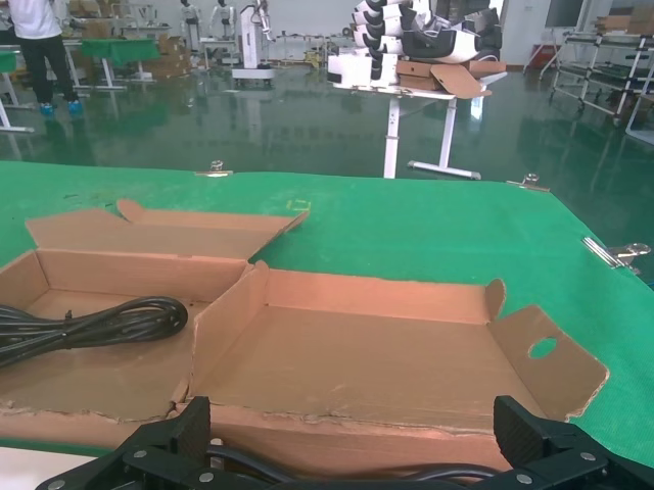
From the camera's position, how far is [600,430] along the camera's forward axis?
0.299 meters

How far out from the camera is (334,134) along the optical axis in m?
3.486

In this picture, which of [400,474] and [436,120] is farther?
[436,120]

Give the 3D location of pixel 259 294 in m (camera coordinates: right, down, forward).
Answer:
(-0.071, 0.048, 0.408)

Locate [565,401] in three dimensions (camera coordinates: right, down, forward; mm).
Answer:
(153, 100, 257)

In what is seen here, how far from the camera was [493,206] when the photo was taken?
0.679m

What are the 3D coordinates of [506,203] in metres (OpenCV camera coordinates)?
(0.306, -0.076, 0.689)

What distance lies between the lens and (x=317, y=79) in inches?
219.27

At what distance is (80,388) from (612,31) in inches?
210.70

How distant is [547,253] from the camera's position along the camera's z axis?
0.538 metres

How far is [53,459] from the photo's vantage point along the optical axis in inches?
10.82

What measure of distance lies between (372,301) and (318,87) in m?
5.180

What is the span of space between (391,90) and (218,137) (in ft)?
6.506

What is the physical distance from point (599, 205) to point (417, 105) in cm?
223.0

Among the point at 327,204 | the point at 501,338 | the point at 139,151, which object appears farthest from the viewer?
the point at 139,151

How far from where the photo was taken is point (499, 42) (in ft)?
6.282

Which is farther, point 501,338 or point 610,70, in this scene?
point 610,70

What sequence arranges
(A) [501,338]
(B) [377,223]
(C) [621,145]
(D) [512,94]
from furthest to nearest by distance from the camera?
(D) [512,94], (C) [621,145], (B) [377,223], (A) [501,338]

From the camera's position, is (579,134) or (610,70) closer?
(579,134)

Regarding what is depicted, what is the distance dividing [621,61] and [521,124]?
54.48 inches

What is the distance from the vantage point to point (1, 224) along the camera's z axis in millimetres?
585

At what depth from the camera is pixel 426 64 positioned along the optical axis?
1729 mm

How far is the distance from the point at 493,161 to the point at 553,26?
10.943 feet
